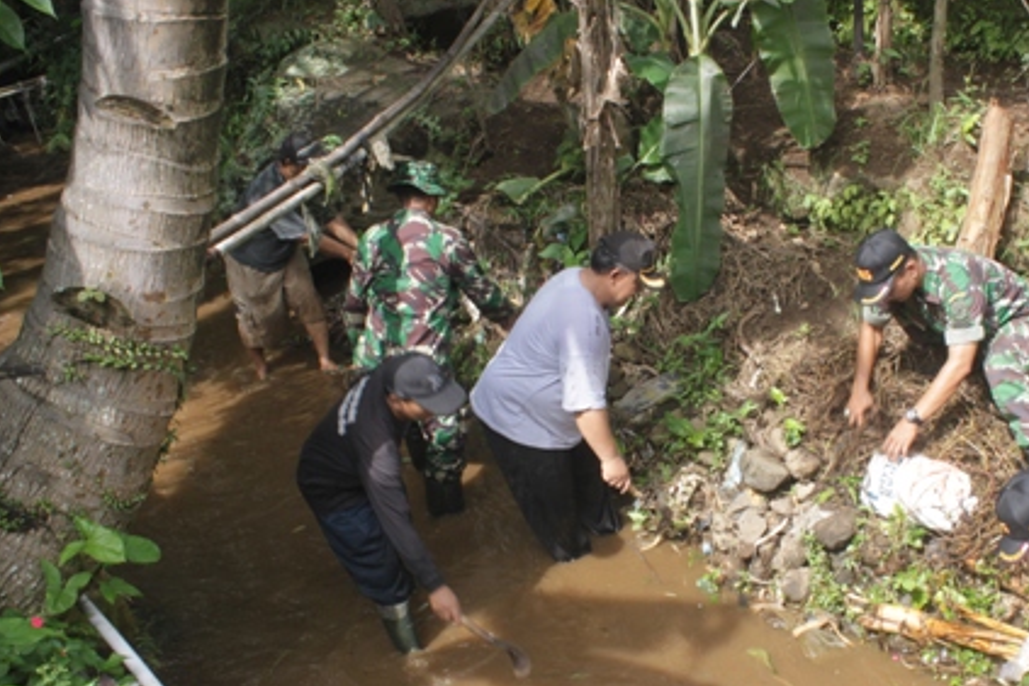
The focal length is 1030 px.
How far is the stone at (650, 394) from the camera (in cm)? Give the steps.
Opposite edges: (615, 416), (679, 378)
Real size: about 40.0 cm
Size in pixels = sqrt((679 - 615)^2 + (416 - 378)^2) = 74 px
Depth = focal length * real size / size in pixels = 1030 * 40.0 / 74 = 556.8 cm
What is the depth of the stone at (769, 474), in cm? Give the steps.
Opposite edges: (741, 477), (792, 477)
Real size: about 25.0 cm
Size in pixels = 792 - 741 = 51 px
Depth = focal length * real size / size in pixels = 1030 * 25.0 / 51 = 504.9 cm
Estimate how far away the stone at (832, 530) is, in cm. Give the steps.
Opposite edges: (812, 530), (857, 530)
Real size: about 20.3 cm
Size in pixels = 857 - 812 = 45 px
Depth = focal length * real size / size in pixels = 1030 * 20.3 / 45 = 464.6 cm
